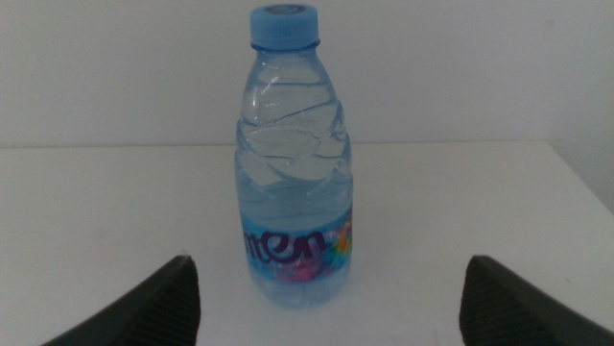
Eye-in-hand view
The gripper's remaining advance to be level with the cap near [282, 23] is 0.099 metres.
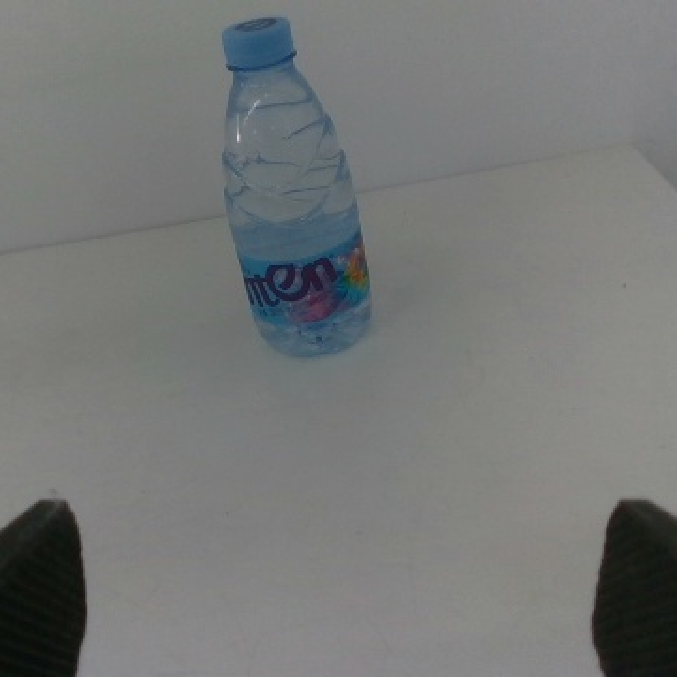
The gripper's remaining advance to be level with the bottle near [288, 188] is 0.306 metres.
